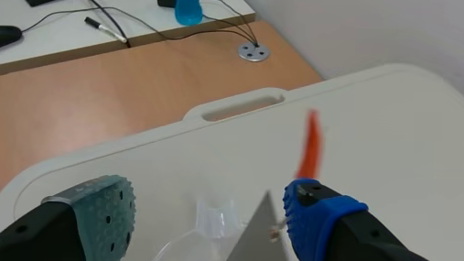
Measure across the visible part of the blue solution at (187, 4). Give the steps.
Actual size ≈ 5.8 cm
Edges: (176, 4), (199, 4)
Size in pixels = 199 - 176 = 23 px
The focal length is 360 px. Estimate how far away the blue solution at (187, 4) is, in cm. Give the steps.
Depth = focal length · actual size / size in pixels = 360 · 5.8 / 23 = 90.8 cm
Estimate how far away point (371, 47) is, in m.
0.67
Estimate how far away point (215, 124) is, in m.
0.41
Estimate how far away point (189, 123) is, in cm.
40.1
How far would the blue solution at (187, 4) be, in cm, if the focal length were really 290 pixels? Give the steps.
Depth = focal length · actual size / size in pixels = 290 · 5.8 / 23 = 73.1 cm
